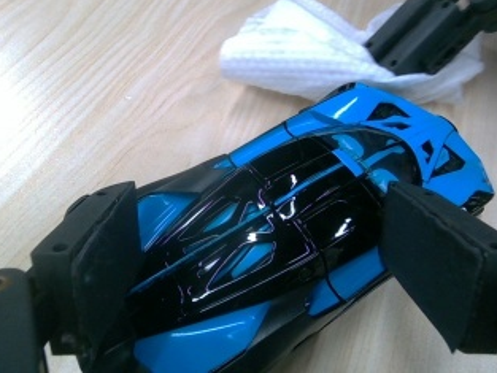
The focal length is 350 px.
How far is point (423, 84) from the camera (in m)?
0.147
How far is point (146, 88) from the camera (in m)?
0.174
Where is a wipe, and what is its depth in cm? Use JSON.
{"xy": [296, 53], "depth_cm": 14.0}
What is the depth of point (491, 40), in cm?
19.1
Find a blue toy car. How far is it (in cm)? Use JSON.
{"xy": [261, 223], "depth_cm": 9.4}
